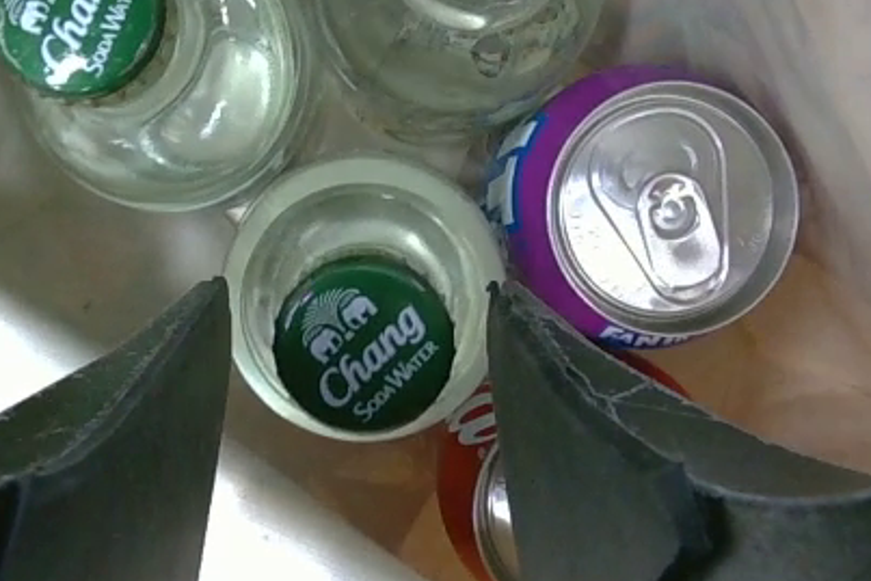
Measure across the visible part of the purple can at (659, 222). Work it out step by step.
Physical size ≈ 6.0 cm
Edge pixels: (560, 95), (734, 318)
Size in pixels = √((734 − 560)² + (318 − 95)²) = 283 px
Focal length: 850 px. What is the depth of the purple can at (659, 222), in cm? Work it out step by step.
Distance from the camera = focal length × physical size ÷ size in pixels = 850 × 6.0 ÷ 283 = 18.0 cm
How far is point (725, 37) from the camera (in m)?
0.17
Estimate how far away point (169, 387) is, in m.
0.10
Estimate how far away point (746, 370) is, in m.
0.27
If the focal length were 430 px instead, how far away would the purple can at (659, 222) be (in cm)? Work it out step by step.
Distance from the camera = focal length × physical size ÷ size in pixels = 430 × 6.0 ÷ 283 = 9.1 cm
